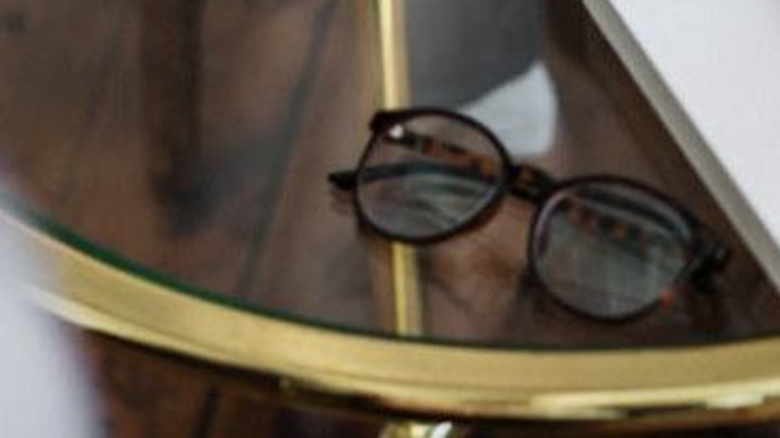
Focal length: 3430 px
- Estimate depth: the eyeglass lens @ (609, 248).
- 1.26 m
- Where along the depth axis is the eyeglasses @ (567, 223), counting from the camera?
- 1.27 m
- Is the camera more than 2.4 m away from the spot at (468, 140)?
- no
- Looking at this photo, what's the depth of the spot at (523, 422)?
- 1.21 m
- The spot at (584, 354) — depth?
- 1.22 m
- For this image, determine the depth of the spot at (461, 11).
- 1.37 m
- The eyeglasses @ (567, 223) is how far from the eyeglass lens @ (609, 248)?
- 0.02 m
